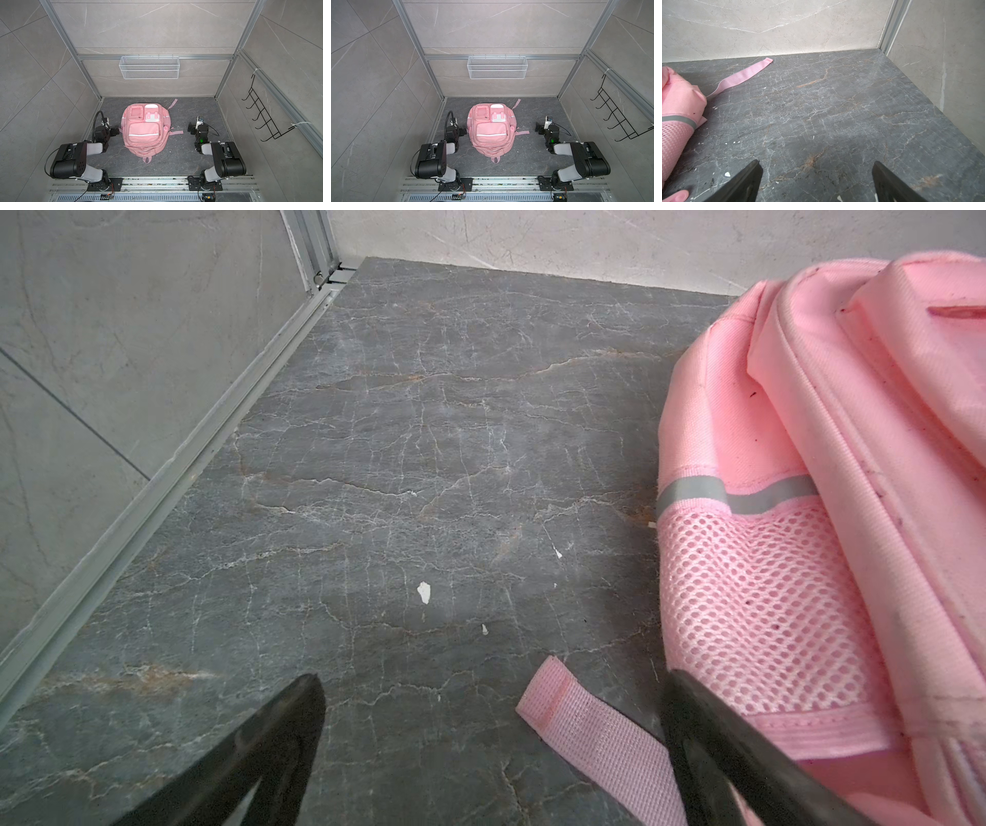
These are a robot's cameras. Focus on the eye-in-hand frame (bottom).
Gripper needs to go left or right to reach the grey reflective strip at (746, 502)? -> Right
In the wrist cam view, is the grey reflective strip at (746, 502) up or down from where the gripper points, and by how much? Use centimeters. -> 2.8 cm up
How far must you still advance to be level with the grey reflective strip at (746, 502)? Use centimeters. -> About 5.8 cm
